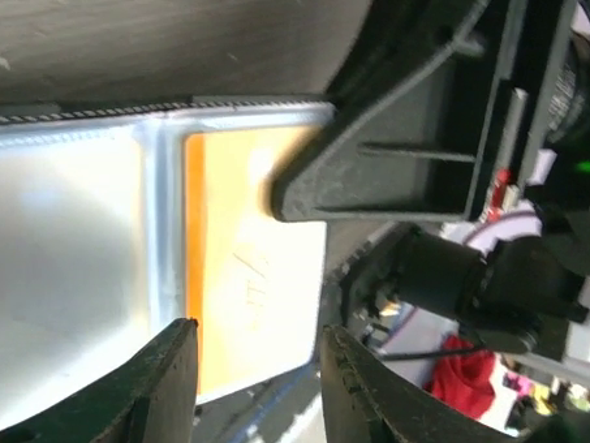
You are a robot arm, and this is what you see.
1. Quick one: how much further out is the spot at pixel (448, 392) than the spot at pixel (142, 272), in millimeters?
The gap is 623 mm.
2. Quick one: how much further out is the spot at pixel (227, 267) than the spot at pixel (55, 318), in millimeters?
The gap is 26 mm.
3. Quick one: how much further out is the spot at pixel (296, 172) than the spot at pixel (331, 383), in millimeters?
The gap is 61 mm.
4. Could you estimate how far the spot at pixel (463, 73) is from the camera, in millimeters?
It's about 202 mm away.
5. The spot at pixel (142, 272) is how far from the spot at pixel (331, 383), in millimeters?
Just about 73 mm.
